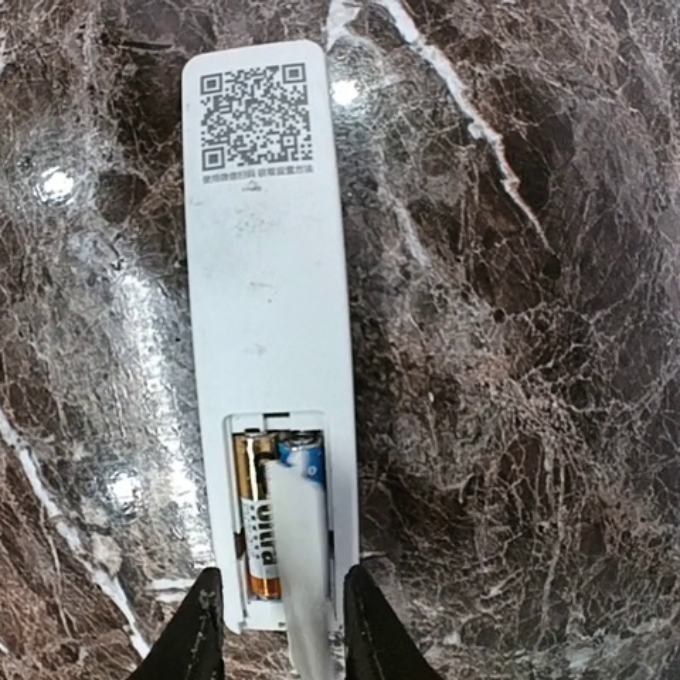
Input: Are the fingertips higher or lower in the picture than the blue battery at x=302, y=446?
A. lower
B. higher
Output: A.
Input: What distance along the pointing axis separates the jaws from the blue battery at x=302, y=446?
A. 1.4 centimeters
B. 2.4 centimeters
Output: B.
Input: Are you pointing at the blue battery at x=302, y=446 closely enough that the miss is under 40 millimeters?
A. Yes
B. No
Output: A.
